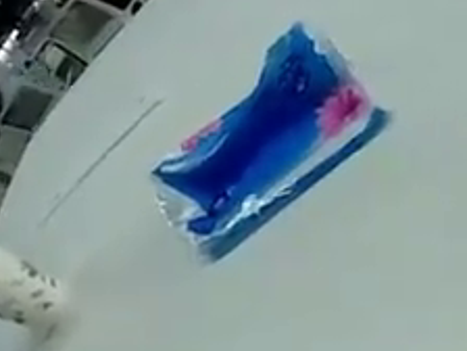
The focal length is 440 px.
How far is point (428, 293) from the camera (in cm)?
15.3
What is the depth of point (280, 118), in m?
0.243
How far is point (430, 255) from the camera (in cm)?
15.9
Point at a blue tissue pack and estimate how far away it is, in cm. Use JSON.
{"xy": [309, 115], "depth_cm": 24.0}
